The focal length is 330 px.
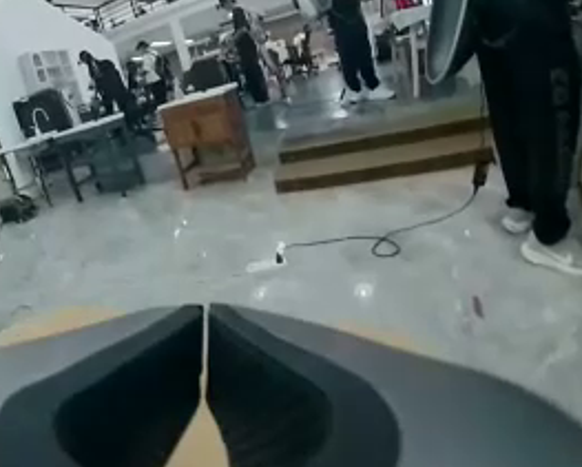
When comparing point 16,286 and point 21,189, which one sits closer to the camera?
point 16,286

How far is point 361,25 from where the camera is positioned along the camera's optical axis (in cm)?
270.8

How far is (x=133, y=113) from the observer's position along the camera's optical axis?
11.087 feet

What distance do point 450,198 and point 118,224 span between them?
2244 millimetres

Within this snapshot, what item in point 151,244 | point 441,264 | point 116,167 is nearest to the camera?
point 441,264

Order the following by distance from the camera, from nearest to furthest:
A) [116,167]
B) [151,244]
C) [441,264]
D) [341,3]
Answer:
[441,264], [151,244], [341,3], [116,167]

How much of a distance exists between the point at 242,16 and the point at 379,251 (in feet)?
11.056

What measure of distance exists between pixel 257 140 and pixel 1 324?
2348 millimetres

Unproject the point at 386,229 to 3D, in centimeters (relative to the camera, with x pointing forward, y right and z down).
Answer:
(170.6, 46.6, -1.4)

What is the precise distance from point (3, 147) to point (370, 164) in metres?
4.190

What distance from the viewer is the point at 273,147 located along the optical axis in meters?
2.816

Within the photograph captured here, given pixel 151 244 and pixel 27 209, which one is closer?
pixel 151 244

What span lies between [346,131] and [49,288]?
233.3 centimetres

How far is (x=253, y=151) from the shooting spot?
288.4 cm

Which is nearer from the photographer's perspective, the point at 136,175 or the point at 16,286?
the point at 16,286

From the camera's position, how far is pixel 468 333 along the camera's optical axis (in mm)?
1085

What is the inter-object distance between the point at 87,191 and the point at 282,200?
2.472m

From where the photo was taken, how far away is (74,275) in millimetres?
1807

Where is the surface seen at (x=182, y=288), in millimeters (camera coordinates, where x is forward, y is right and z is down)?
(1588, -507, 281)

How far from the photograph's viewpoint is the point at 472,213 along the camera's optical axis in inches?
64.49

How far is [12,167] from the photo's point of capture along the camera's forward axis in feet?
10.696

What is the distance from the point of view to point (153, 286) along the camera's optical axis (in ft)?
5.335

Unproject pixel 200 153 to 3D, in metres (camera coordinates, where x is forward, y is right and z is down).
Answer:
(2.917, -0.814, -0.712)
